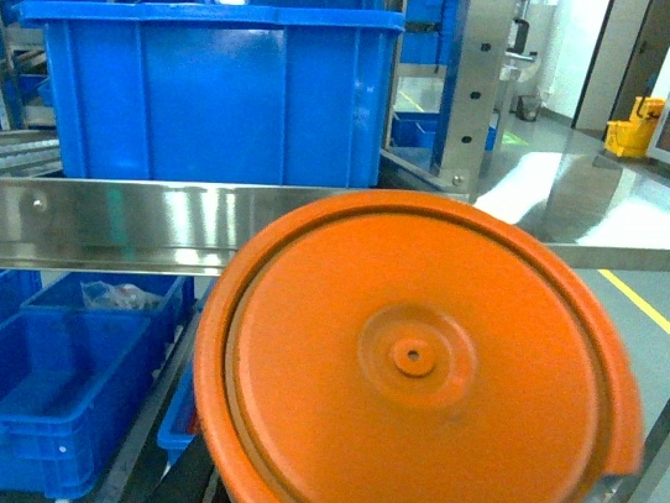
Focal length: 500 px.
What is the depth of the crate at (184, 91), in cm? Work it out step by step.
Real size ~ 31.5 cm
Edges: (53, 87), (385, 99)
Apparent size = sqrt((385 - 53)**2 + (99 - 87)**2) = 332 px
Depth = focal length * real size / apparent size = 500 * 31.5 / 332 = 47.4 cm
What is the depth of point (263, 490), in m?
0.063
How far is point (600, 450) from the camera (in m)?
0.064
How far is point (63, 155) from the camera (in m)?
0.492
